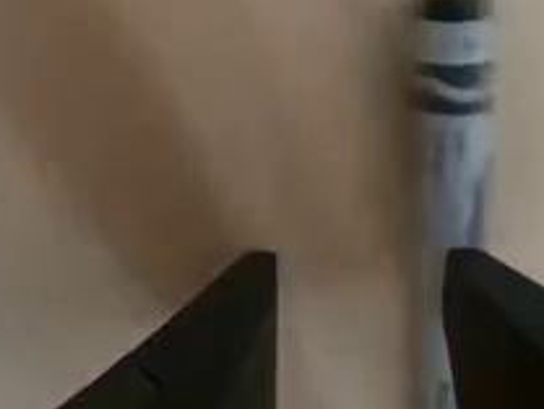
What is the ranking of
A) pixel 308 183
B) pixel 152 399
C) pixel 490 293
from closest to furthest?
pixel 152 399 < pixel 490 293 < pixel 308 183

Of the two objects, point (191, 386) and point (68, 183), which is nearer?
point (191, 386)

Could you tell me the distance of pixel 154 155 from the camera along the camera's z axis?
4.26 inches

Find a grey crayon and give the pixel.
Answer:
(448,235)

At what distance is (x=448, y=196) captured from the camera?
118mm

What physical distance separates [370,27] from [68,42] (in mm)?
38

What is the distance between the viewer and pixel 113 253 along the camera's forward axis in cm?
11.1

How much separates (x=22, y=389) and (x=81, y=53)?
0.150 ft

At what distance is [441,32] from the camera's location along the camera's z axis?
0.110 meters

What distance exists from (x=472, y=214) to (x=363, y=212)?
0.016m

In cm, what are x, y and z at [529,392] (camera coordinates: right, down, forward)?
(2.4, 1.8, 8.1)

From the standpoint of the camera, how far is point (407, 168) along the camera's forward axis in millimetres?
116

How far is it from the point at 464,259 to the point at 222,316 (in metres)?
0.034

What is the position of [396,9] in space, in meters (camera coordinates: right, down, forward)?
(0.016, -0.026, 0.108)

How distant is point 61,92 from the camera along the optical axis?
0.340ft

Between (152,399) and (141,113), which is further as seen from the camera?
(141,113)

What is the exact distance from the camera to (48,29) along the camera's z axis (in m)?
0.101

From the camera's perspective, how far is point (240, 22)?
0.344 ft
